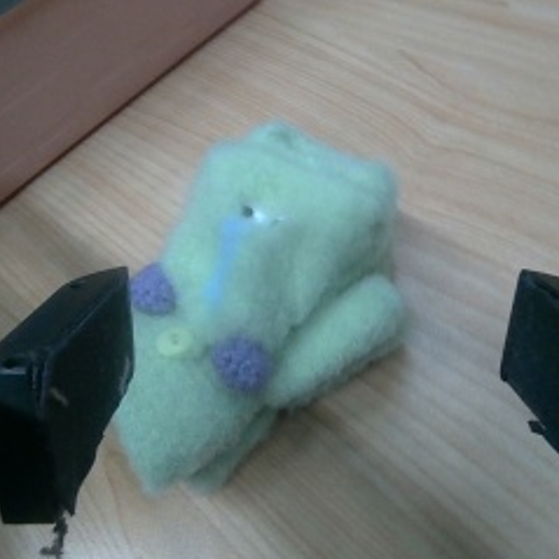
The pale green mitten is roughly 72 mm across.
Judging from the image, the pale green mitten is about 117 mm long.
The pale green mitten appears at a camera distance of 151 mm.
